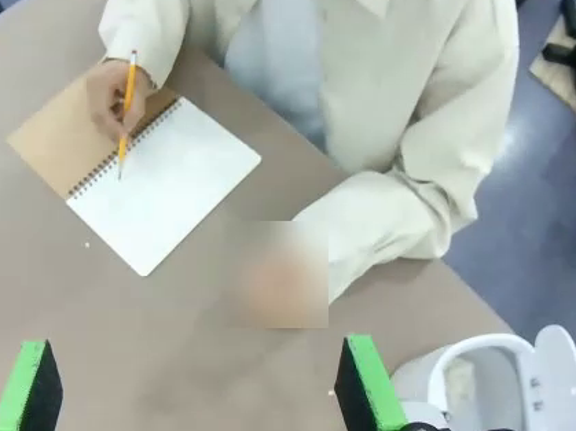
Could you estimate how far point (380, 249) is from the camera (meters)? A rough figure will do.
0.5 metres
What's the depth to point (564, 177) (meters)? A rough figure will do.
1.8 metres
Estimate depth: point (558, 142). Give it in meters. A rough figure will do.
1.8 metres
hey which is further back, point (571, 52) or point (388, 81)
Point (571, 52)
